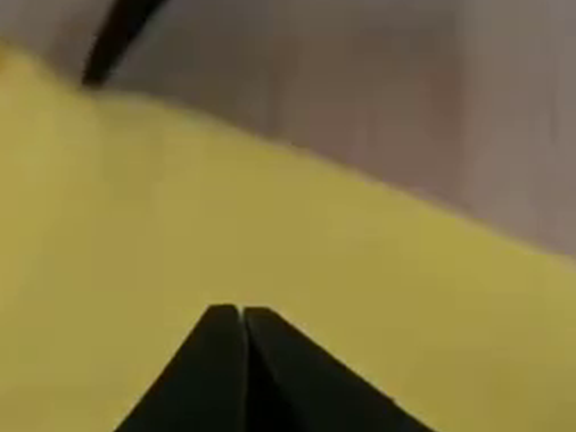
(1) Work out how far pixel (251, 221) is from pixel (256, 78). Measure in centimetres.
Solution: Taking depth into account, pixel (251, 221) and pixel (256, 78) are 4.1 cm apart.
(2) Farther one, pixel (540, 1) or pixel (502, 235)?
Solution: Depth comparison of pixel (540, 1) and pixel (502, 235): the farther is pixel (540, 1).
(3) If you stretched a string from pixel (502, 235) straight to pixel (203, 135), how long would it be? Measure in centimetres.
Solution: A string stretched from pixel (502, 235) to pixel (203, 135) would measure 7.2 cm.
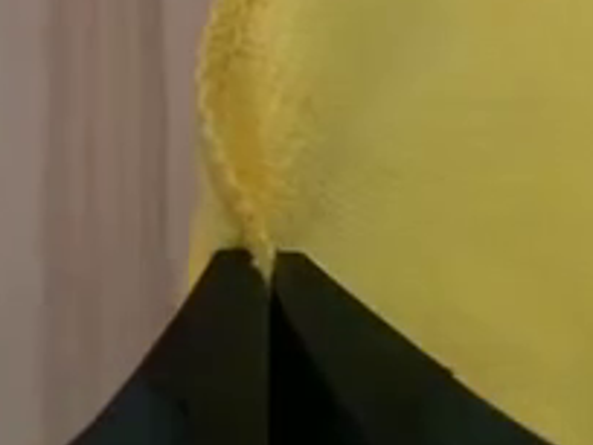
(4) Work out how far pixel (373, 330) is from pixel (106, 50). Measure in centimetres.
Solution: Taking depth into account, pixel (373, 330) and pixel (106, 50) are 11.9 cm apart.
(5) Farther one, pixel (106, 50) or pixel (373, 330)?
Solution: Depth comparison of pixel (106, 50) and pixel (373, 330): the farther is pixel (106, 50).
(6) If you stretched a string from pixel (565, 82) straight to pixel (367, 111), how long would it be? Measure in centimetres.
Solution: A string stretched from pixel (565, 82) to pixel (367, 111) would measure 3.4 cm.
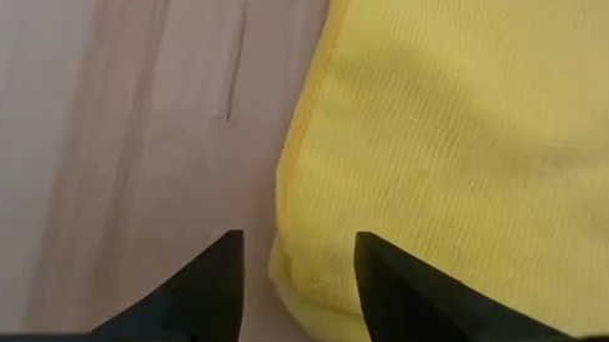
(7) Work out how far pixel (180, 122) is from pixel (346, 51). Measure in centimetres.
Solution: Taking depth into account, pixel (180, 122) and pixel (346, 51) are 6.1 cm apart.
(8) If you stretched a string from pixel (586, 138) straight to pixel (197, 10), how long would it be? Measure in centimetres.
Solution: A string stretched from pixel (586, 138) to pixel (197, 10) would measure 14.1 cm.
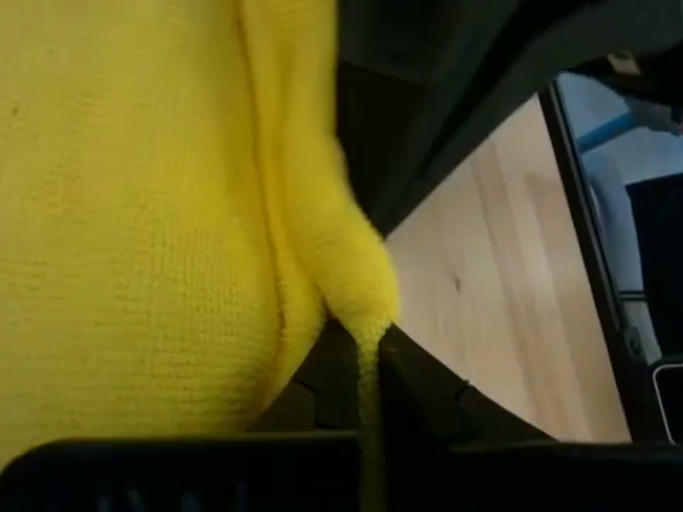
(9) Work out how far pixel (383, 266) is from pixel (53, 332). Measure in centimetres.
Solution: Taking depth into account, pixel (383, 266) and pixel (53, 332) are 6.9 cm apart.
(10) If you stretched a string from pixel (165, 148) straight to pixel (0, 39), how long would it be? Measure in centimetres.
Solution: A string stretched from pixel (165, 148) to pixel (0, 39) would measure 3.6 cm.
